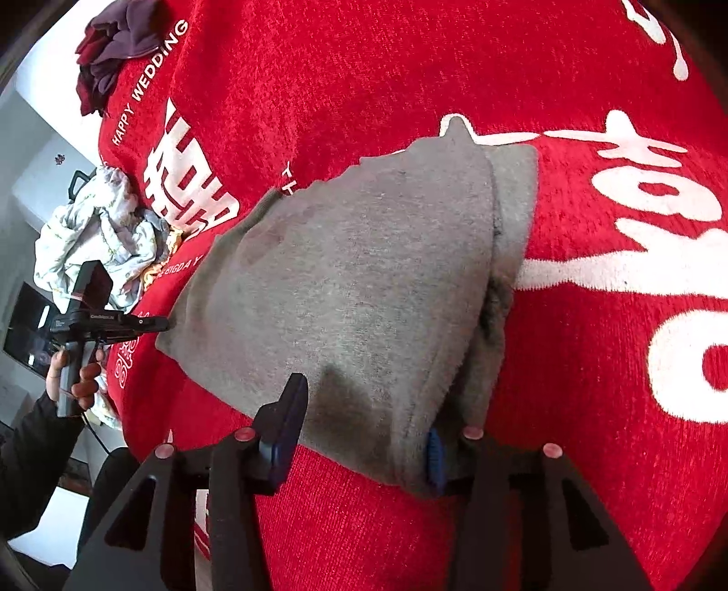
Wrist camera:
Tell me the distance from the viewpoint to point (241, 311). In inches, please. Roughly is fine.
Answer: about 9 in
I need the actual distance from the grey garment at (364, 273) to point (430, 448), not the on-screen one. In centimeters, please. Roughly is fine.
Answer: about 9 cm
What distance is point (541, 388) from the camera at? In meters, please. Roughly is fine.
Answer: about 0.10 m
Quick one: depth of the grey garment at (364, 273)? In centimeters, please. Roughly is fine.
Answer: about 15 cm
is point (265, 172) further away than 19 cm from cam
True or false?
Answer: true
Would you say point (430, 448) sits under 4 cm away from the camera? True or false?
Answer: false
